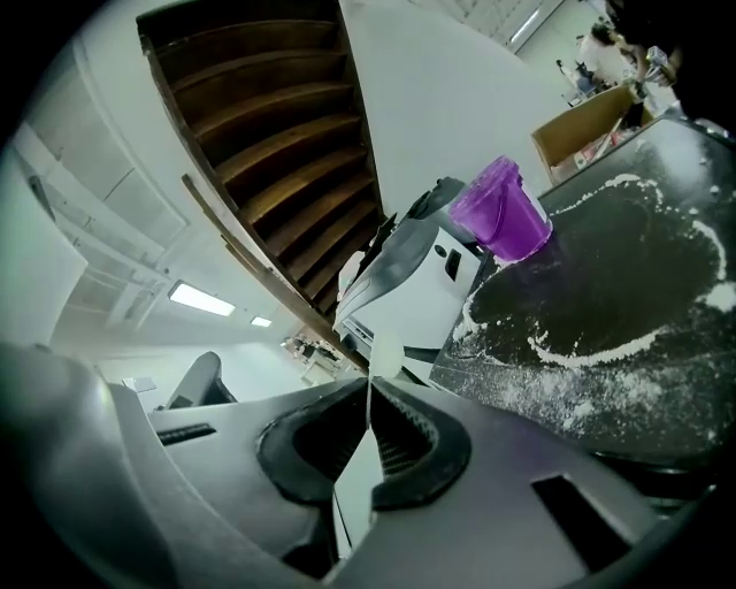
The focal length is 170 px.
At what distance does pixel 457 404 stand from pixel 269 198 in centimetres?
124.8

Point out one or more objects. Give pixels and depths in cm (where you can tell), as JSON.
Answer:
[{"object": "spoon", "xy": [385, 351]}, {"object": "cup", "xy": [500, 213], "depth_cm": 23.7}]

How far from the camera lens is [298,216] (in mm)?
1175

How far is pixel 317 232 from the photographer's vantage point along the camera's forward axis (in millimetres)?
1408

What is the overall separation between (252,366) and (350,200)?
3.13 m

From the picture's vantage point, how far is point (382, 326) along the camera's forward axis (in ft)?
1.94

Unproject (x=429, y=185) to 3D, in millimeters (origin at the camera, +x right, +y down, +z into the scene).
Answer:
(510, -926, 1316)

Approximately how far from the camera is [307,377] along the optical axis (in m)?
3.91

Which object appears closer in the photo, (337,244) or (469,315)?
(469,315)

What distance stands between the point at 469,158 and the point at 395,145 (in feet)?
1.99

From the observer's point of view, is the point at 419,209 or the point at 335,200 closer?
the point at 419,209

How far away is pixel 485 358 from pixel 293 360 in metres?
5.35

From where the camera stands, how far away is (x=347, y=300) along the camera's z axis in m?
0.66

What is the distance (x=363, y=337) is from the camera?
27.83 inches

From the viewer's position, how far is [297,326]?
480.4 centimetres

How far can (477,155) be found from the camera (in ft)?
2.98

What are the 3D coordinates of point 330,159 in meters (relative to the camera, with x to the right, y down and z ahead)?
(-0.306, -1.030, 1.126)

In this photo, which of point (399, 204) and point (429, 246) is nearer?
point (429, 246)
